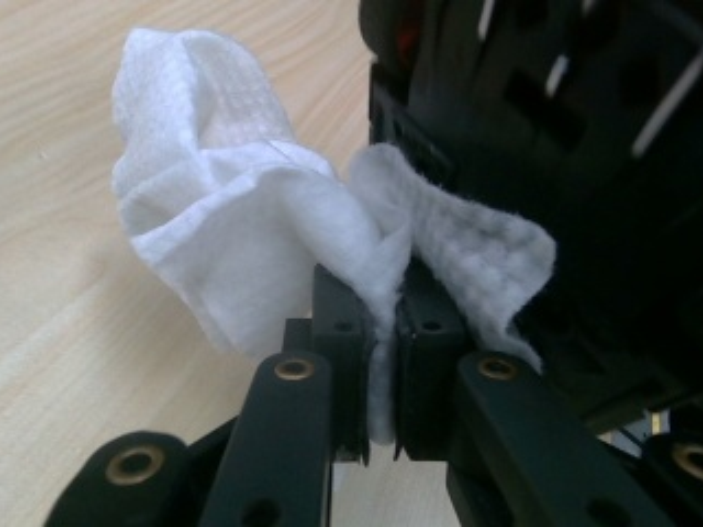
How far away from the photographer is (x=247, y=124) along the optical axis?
11.1 cm

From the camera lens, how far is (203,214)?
3.70 inches

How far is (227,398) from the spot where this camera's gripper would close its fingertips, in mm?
76

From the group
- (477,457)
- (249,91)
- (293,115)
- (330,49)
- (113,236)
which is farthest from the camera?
(330,49)

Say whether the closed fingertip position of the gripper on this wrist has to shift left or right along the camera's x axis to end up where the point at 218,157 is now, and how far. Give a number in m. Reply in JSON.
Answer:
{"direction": "left", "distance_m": 0.030}

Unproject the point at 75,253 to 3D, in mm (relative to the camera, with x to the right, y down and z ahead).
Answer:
(-96, -3, 159)

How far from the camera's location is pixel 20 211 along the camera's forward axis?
0.156 meters

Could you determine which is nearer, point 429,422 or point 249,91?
point 429,422

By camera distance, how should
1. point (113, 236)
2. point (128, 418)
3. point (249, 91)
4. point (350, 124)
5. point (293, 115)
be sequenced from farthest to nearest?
1. point (350, 124)
2. point (293, 115)
3. point (113, 236)
4. point (128, 418)
5. point (249, 91)

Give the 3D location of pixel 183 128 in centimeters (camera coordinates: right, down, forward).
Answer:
(-3.6, -2.9, 10.0)

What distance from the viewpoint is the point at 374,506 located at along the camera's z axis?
0.168m

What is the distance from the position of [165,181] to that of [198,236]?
16 millimetres

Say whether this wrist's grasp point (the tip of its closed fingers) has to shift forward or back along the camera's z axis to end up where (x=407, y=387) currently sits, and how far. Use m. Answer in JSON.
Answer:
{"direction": "back", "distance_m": 0.036}

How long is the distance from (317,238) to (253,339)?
0.038m

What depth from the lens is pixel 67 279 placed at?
0.502 feet

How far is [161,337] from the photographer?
160 millimetres

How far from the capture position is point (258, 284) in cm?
10.6

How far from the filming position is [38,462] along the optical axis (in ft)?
0.411

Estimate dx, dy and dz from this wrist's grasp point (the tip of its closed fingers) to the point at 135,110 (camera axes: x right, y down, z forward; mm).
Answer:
(-57, -46, 3)

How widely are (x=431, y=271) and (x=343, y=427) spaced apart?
0.035 m

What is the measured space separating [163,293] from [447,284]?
0.378 feet

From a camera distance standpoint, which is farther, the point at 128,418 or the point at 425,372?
the point at 128,418

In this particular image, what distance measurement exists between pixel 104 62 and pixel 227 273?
164 mm

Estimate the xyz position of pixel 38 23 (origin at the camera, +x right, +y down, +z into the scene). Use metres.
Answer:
(-0.138, -0.106, 0.200)

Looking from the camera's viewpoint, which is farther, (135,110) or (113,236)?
(113,236)

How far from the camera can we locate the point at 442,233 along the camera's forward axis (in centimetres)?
9.1
